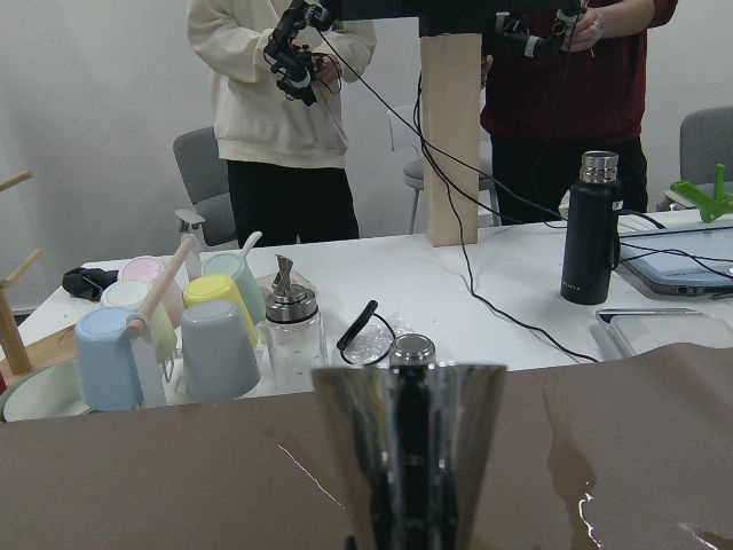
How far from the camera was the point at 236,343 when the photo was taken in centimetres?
51.4

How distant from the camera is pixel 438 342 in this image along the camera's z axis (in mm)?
753

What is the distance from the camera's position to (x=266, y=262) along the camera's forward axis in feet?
3.469

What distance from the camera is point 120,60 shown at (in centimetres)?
203.1

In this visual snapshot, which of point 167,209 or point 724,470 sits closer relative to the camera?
point 724,470

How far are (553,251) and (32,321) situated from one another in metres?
0.932

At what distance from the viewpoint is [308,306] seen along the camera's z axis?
20.44 inches

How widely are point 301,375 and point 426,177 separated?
2.138 ft

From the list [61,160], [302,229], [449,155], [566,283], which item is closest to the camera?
[566,283]

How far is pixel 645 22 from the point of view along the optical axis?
1.230 m

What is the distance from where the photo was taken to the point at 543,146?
1.405m

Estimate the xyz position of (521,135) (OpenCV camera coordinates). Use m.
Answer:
(0.408, -0.376, 1.409)

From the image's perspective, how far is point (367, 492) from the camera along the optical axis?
13.3 centimetres

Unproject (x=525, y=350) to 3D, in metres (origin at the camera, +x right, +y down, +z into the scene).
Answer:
(0.214, 0.097, 0.721)

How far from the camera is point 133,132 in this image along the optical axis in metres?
2.138

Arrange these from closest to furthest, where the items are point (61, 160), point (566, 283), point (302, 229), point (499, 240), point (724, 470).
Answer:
point (724, 470)
point (566, 283)
point (499, 240)
point (302, 229)
point (61, 160)

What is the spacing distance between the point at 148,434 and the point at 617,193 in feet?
2.201

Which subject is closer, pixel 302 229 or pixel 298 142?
pixel 298 142

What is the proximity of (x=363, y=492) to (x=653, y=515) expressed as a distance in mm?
296

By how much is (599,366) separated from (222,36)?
1.153 m

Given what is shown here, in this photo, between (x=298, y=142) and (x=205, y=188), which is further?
(x=205, y=188)

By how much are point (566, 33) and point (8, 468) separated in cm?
114.7

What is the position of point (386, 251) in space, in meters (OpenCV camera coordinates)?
(0.039, -0.054, 1.081)
